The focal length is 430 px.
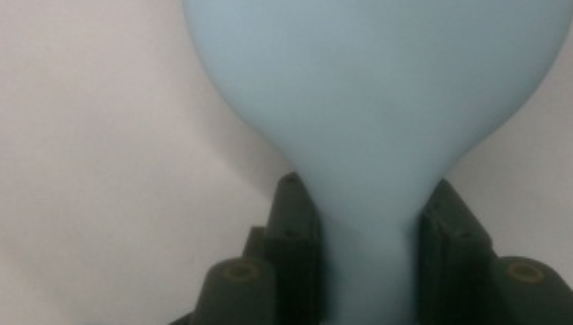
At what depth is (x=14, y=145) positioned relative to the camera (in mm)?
136

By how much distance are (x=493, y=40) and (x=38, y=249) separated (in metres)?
0.14

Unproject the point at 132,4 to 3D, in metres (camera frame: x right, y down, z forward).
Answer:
(-0.048, -0.049, 0.138)

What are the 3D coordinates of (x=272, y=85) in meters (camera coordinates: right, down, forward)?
(-0.002, -0.014, 0.077)

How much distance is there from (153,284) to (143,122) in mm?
49

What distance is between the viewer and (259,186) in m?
0.13

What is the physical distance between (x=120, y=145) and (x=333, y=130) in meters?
0.08

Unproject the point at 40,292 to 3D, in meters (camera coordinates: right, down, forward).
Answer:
(-0.073, 0.039, 0.131)

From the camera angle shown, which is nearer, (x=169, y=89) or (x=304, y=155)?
(x=304, y=155)

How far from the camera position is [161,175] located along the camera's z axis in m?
0.13

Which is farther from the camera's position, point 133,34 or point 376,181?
point 133,34

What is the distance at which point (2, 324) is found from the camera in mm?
131

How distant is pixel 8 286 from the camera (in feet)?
0.43

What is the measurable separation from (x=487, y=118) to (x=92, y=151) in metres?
0.11

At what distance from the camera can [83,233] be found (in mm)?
132

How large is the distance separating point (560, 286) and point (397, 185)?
0.03 metres

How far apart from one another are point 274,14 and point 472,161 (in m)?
0.08

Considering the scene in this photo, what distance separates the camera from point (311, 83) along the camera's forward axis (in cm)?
7.6

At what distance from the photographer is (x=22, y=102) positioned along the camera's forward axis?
0.452ft

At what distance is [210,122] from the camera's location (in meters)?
0.13

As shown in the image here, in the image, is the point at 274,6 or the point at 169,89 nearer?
the point at 274,6
